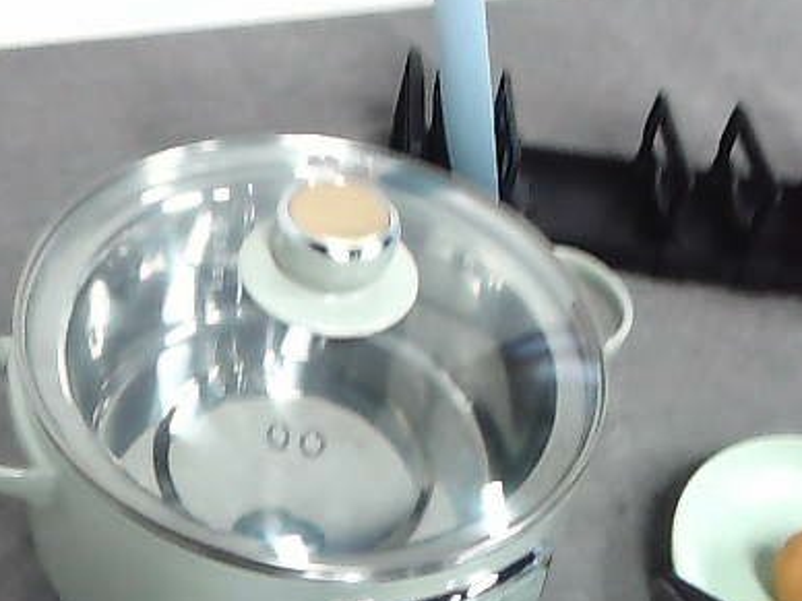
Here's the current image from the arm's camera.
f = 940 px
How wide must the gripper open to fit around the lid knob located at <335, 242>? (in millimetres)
48 millimetres

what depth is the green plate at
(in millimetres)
535 millimetres

